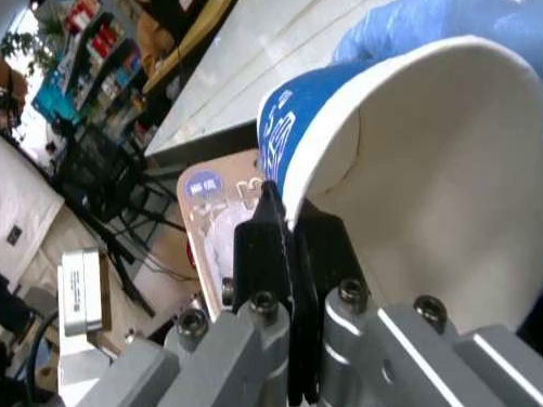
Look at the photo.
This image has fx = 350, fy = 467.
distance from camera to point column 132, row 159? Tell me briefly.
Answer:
The scene depth at point column 132, row 159 is 3.06 m.
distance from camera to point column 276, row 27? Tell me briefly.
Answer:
The scene depth at point column 276, row 27 is 0.57 m.
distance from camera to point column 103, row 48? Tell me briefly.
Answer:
The scene depth at point column 103, row 48 is 2.76 m.
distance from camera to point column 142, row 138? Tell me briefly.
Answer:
The scene depth at point column 142, row 138 is 3.26 m.
